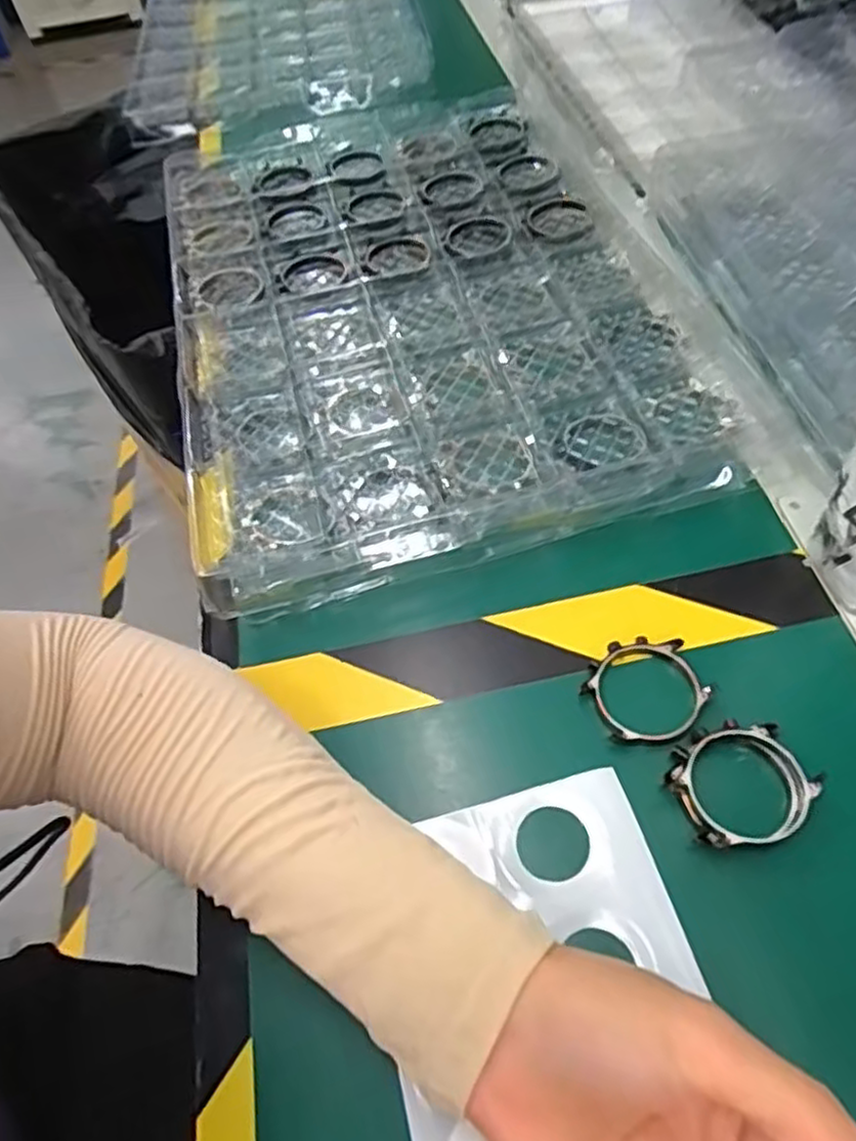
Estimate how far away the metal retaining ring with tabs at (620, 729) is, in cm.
31.6
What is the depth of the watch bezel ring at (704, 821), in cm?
28.2
